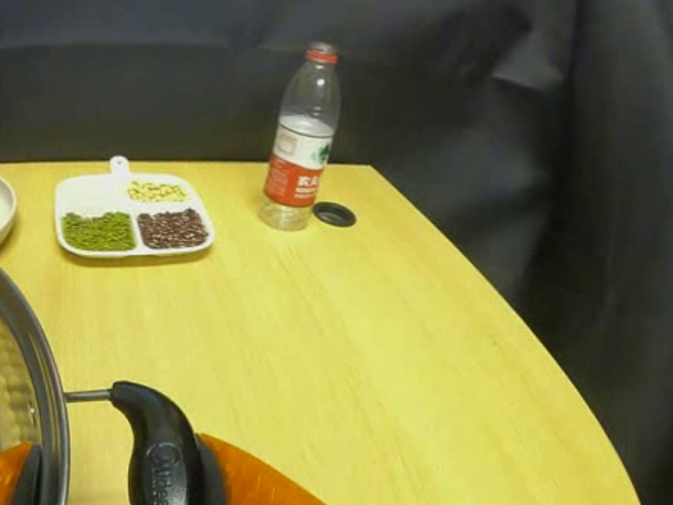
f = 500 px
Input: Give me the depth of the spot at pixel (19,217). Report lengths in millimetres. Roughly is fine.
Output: approximately 437 millimetres
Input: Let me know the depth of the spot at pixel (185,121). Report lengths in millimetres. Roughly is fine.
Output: approximately 604 millimetres
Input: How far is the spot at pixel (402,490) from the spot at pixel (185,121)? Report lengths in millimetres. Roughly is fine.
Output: approximately 542 millimetres
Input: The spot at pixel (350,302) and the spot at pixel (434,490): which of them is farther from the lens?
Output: the spot at pixel (350,302)
